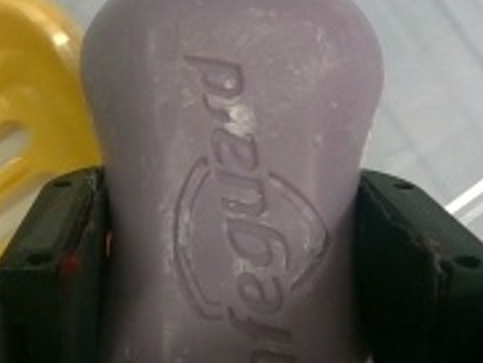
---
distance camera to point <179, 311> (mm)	72
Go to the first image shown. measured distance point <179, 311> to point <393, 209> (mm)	33
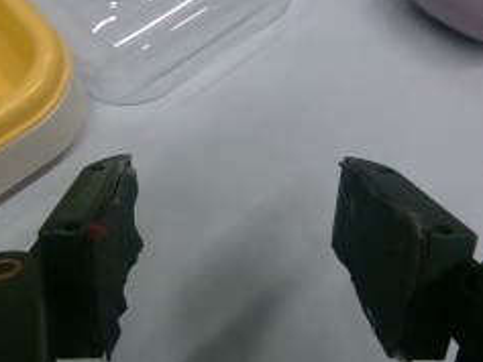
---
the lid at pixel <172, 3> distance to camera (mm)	171
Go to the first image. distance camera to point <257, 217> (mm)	74
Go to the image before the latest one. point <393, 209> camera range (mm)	84
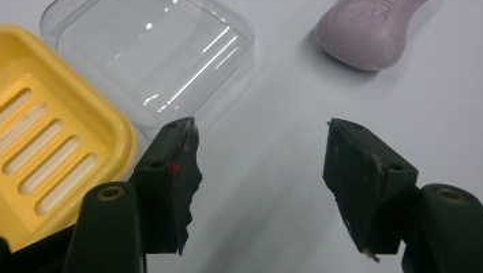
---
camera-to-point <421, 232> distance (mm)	68
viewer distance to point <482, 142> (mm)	167
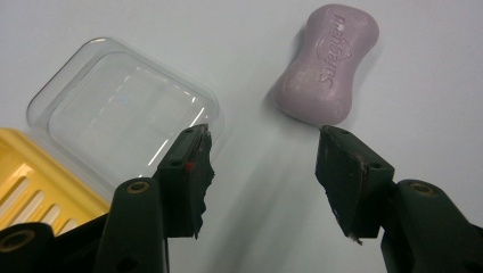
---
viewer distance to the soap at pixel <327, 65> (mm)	156
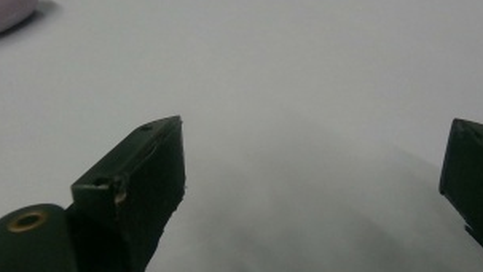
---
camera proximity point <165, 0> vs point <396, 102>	point <396, 102>
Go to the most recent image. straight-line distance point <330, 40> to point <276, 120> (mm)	68
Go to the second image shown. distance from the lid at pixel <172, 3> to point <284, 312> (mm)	122
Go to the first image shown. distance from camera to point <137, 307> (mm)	73
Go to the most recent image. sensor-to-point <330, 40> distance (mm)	196
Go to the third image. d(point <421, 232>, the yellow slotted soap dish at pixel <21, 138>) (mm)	206
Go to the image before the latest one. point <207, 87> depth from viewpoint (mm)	196
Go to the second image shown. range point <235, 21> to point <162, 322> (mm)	113
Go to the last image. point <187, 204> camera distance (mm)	141
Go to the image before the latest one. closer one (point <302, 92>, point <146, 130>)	point <302, 92>
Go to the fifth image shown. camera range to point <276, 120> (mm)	163
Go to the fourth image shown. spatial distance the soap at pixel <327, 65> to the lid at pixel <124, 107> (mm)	155
